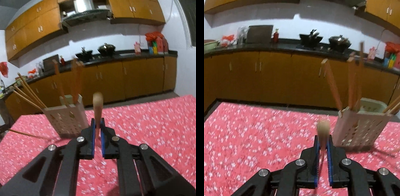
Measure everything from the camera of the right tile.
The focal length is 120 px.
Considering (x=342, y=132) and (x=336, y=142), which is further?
(x=336, y=142)

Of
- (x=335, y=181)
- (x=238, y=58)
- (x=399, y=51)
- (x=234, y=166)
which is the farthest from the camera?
(x=399, y=51)

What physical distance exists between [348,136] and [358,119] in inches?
2.32

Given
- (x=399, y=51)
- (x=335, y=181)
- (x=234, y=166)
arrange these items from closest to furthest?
1. (x=335, y=181)
2. (x=234, y=166)
3. (x=399, y=51)

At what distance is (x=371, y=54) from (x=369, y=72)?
583 millimetres

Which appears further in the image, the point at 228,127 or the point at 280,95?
the point at 280,95

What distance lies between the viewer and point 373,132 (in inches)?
10.45

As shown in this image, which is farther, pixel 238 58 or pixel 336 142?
pixel 238 58

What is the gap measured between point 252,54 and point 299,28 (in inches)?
33.35

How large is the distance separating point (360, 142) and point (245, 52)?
1.438 meters

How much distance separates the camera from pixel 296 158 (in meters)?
0.274

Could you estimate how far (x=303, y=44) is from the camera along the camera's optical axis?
5.053ft

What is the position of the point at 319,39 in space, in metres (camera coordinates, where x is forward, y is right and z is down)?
(1.412, 0.193, -0.755)

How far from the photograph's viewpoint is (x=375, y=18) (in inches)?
49.51

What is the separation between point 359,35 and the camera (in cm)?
163.1

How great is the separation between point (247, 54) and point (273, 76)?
16.61 inches

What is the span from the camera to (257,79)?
1.401 meters

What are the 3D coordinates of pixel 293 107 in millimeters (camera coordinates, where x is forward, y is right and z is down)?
(1609, -120, 132)

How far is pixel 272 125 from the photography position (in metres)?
0.371

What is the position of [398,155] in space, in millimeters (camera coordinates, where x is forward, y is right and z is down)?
(273, 325, 194)

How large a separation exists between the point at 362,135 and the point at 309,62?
1.163 m

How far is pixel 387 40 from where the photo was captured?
159.9 cm

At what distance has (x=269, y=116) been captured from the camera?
1.349ft
